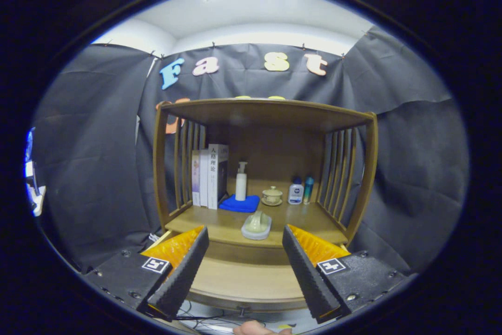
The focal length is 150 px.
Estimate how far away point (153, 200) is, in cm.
103.2
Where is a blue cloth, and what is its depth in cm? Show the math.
Pixel: (246, 206)
Endpoints: (222, 202), (258, 204)
Size in the image = √((258 − 222)² + (204 − 202)²) = 36 px
Physical size ≈ 14.2 cm
Depth = focal length × physical size ÷ size in the image = 150 × 14.2 ÷ 36 = 59.2 cm
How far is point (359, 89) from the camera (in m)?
0.689
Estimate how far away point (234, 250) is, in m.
0.437
